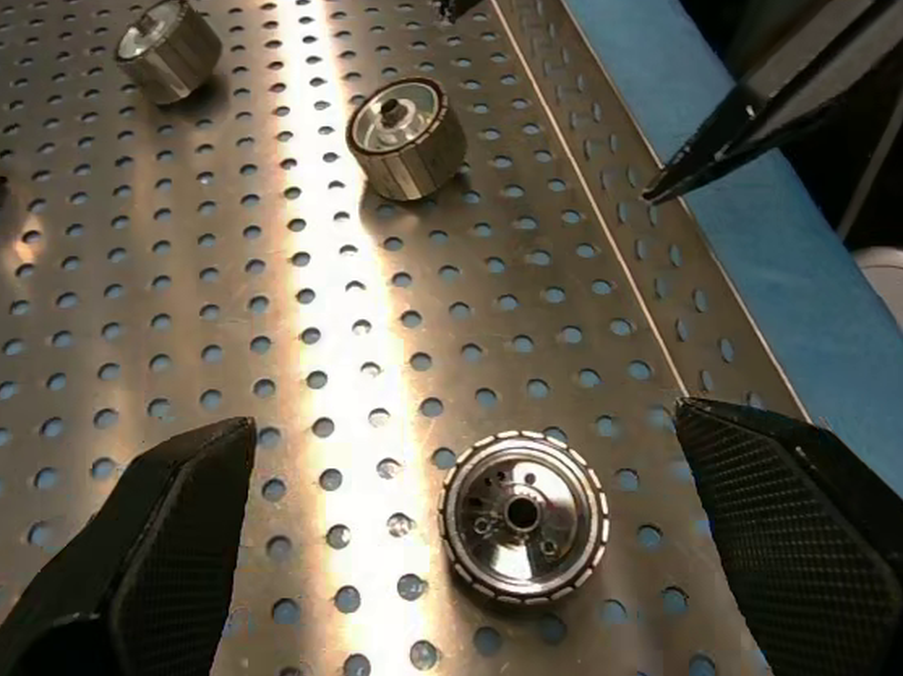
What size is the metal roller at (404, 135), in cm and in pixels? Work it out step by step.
Actual size ≈ 3.8 cm
Endpoints: (381, 90), (432, 191)
Apparent size = √((432 - 381)² + (191 - 90)²) = 113 px
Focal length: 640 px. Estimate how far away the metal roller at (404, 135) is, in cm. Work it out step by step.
Distance from the camera = focal length · actual size / apparent size = 640 · 3.8 / 113 = 21.5 cm
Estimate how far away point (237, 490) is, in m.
0.096
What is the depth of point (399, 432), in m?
0.167
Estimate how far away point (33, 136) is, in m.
0.232
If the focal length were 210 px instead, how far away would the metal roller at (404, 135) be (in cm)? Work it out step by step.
Distance from the camera = focal length · actual size / apparent size = 210 · 3.8 / 113 = 7.1 cm
